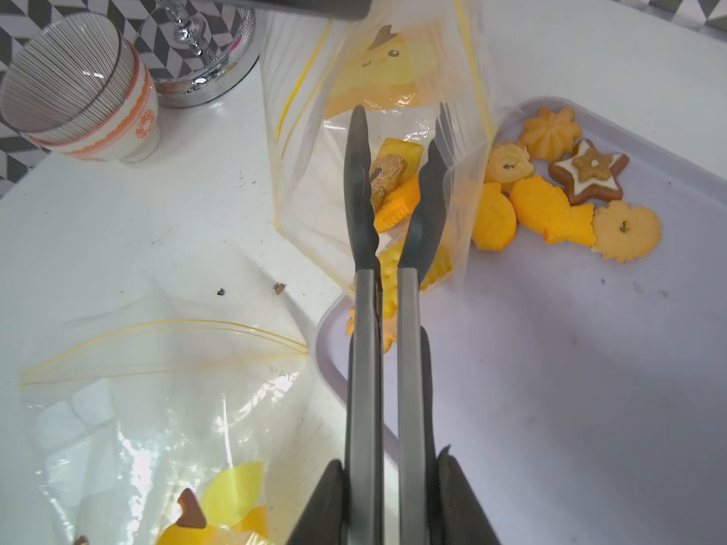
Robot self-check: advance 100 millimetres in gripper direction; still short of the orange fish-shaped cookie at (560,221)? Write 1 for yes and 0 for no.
1

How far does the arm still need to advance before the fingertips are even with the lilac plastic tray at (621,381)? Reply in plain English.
The along-axis distance from the fingertips to the lilac plastic tray at (621,381) works out to 88 millimetres.

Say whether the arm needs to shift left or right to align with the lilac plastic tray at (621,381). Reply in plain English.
Relative to the gripper, the lilac plastic tray at (621,381) is on the right.

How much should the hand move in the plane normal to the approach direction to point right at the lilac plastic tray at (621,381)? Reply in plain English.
The alignment correction needed for the lilac plastic tray at (621,381) in the tool frame is 153 millimetres to the right and 43 millimetres down.

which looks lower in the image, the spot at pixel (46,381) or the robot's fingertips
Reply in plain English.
In the image, the robot's fingertips appear lower than the spot at pixel (46,381).

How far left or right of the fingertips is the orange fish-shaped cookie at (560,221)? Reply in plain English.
The horizontal offset in the image from the tool tip to the orange fish-shaped cookie at (560,221) is 130 millimetres to the right.

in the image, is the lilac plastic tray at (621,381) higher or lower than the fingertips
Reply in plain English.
The lilac plastic tray at (621,381) is higher in the image.

